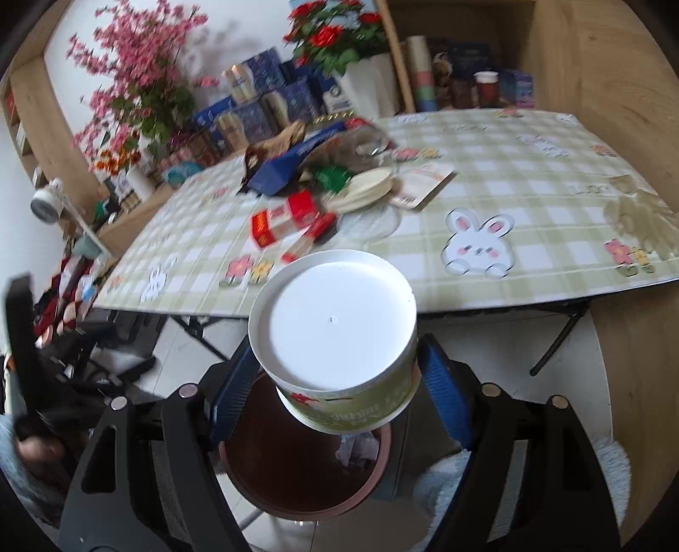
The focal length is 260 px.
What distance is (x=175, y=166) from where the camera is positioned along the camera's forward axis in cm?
77.8

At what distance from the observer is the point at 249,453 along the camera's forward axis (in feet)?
1.11

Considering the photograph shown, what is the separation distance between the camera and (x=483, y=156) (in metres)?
0.33

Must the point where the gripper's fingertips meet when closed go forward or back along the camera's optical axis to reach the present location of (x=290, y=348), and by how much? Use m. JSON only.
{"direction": "back", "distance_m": 0.027}

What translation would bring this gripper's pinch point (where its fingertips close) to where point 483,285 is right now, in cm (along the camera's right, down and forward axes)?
(12.1, -2.5, 7.1)

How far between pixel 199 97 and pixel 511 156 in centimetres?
126.2

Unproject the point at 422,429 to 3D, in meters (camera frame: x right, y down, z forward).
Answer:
(0.197, 0.377, 0.524)

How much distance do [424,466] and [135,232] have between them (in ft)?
5.23

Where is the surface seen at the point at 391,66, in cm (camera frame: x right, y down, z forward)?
(13.5, -54.2, 52.3)

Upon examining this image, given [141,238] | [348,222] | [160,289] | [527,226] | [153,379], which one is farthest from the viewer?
[153,379]

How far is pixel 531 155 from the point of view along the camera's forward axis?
308mm

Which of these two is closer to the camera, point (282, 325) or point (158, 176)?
point (282, 325)

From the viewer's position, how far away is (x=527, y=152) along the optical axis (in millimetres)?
316

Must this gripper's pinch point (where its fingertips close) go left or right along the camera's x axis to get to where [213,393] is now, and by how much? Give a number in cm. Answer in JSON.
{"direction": "left", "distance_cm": 4.3}

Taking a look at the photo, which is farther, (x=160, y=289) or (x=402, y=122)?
(x=402, y=122)

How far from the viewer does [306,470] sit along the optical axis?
40.1 cm

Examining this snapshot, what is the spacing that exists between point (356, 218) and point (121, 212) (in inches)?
66.09

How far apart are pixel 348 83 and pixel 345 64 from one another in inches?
4.03

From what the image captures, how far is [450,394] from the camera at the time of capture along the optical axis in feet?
0.25

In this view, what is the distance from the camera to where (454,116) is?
1.553 feet

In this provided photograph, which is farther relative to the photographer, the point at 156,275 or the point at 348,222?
the point at 156,275

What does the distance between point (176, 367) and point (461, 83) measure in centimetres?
139.1

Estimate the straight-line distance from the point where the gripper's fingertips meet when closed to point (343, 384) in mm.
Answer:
41

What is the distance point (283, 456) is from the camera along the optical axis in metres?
0.40

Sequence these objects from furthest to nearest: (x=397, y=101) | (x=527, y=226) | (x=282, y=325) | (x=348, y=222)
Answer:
1. (x=397, y=101)
2. (x=348, y=222)
3. (x=527, y=226)
4. (x=282, y=325)

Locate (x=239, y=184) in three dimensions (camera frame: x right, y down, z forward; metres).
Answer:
(-0.221, -0.195, 0.524)

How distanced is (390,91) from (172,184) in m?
0.85
